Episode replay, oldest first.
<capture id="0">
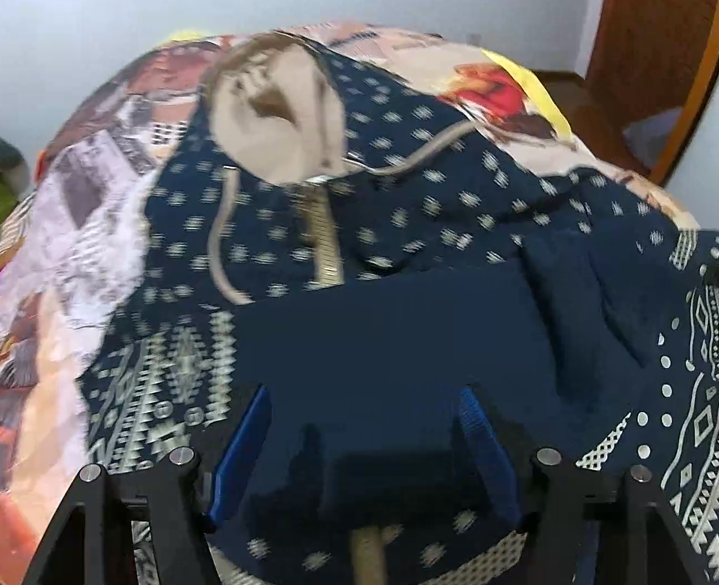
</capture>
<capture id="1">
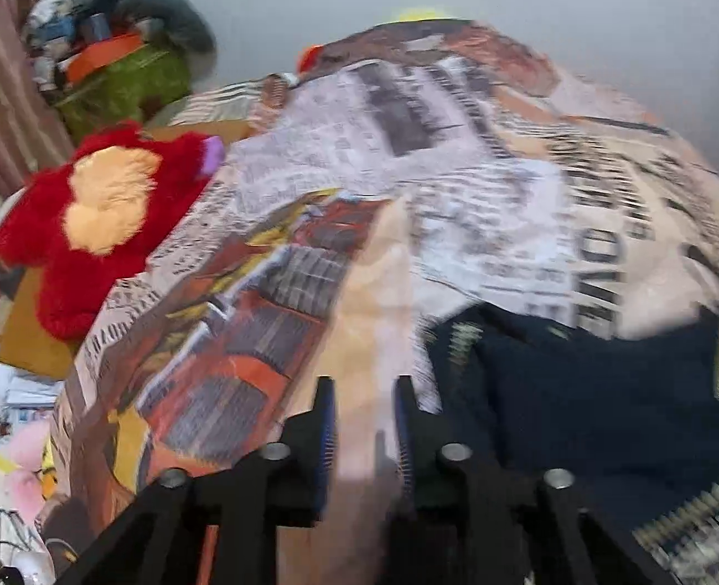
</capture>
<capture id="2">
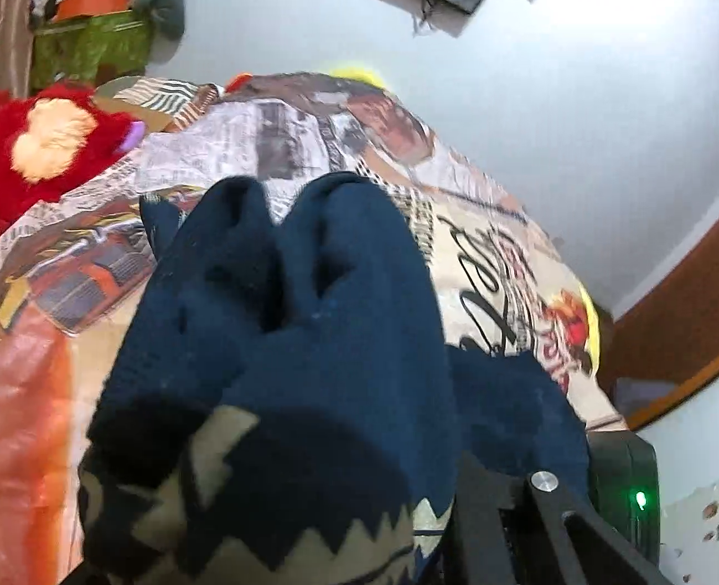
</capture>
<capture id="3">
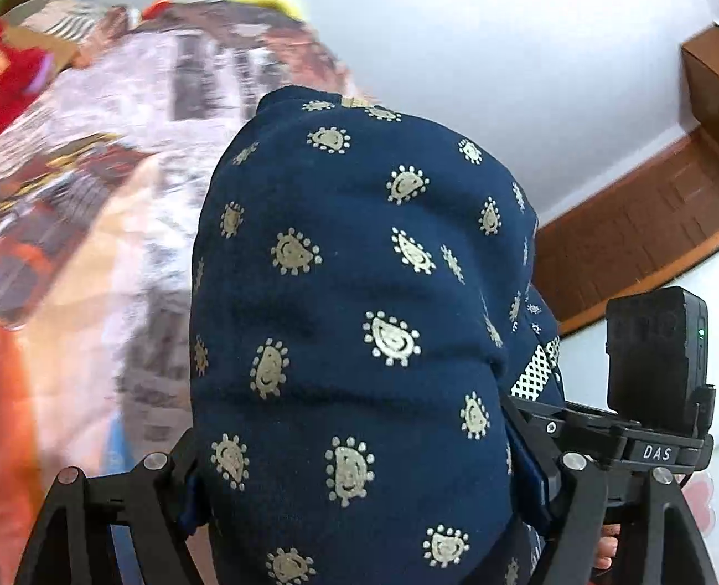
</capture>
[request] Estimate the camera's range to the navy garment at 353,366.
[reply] 3 in
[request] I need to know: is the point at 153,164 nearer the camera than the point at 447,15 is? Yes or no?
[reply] Yes
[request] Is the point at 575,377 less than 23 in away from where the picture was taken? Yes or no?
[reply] No
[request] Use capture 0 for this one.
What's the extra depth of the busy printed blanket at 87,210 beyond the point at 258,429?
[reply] 8 in
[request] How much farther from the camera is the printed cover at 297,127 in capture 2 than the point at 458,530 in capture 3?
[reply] 17 in
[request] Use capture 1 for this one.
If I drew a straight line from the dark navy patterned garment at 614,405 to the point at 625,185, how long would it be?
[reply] 8 in
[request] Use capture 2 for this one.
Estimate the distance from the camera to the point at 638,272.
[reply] 61 in
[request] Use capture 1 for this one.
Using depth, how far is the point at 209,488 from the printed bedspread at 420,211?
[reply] 10 in
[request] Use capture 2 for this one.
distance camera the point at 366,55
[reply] 43 in
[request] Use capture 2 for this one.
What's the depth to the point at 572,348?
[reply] 17 in
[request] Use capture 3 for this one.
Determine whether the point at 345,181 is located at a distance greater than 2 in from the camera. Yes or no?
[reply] Yes
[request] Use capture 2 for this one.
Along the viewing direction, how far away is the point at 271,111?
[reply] 19 in
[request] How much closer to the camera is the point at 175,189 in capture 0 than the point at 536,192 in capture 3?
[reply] 63 in
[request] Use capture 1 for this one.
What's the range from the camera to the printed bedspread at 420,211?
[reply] 11 in
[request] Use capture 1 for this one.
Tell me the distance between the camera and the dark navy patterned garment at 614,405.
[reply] 7 in
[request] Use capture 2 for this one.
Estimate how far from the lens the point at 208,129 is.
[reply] 17 in
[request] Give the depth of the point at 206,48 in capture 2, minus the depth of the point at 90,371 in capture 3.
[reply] 34 in
